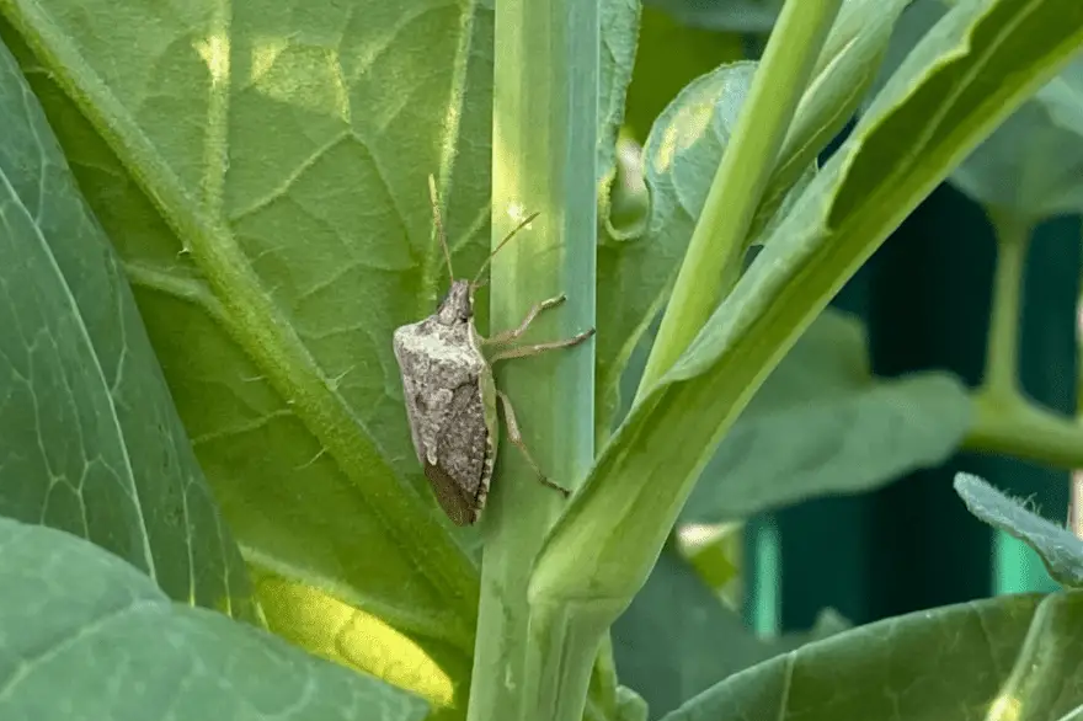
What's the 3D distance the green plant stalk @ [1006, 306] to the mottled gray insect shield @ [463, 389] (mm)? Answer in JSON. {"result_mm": 66}
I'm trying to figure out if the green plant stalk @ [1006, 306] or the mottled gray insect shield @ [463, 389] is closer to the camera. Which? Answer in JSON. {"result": "mottled gray insect shield"}
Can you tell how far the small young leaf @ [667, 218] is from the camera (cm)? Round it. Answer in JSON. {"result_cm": 9}
